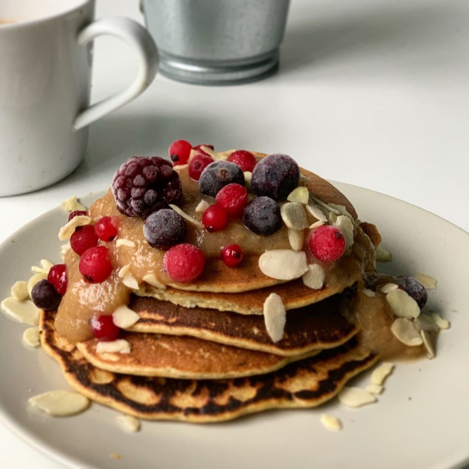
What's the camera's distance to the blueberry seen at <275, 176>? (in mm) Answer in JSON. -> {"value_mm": 366}
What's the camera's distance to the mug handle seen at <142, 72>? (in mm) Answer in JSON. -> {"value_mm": 492}
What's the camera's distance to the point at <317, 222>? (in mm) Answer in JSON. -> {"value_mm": 364}
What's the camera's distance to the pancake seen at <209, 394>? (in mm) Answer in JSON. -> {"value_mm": 346}
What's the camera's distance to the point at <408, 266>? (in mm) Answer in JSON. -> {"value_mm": 404}
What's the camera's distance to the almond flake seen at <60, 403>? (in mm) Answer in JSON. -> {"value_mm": 337}
